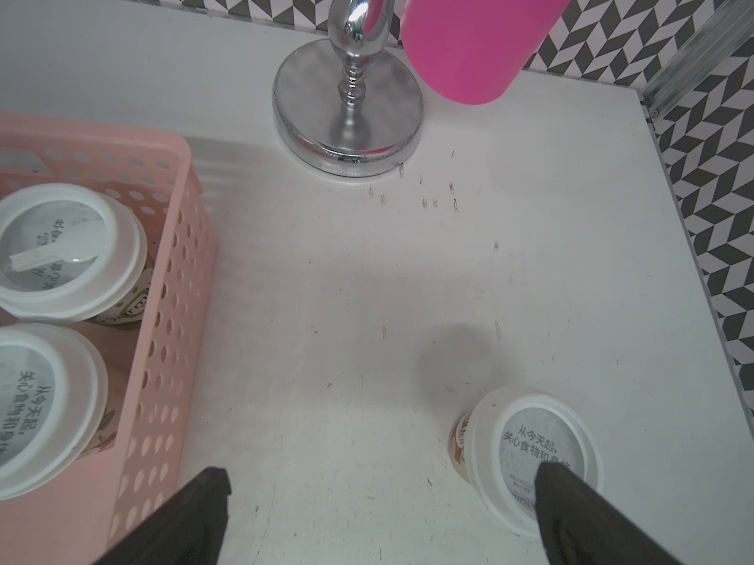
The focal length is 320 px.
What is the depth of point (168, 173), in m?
0.20
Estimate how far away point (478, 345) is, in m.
0.27
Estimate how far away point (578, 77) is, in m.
0.42
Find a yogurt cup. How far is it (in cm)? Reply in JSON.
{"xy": [95, 289], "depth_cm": 16.2}
